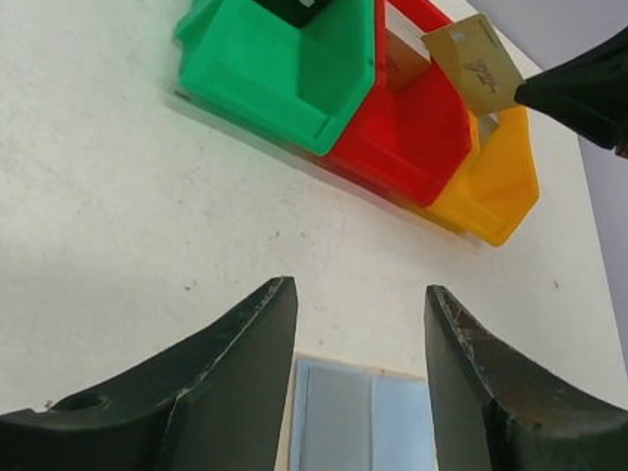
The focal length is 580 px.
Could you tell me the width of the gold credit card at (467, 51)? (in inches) 1.9
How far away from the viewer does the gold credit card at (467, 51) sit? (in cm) 41.6
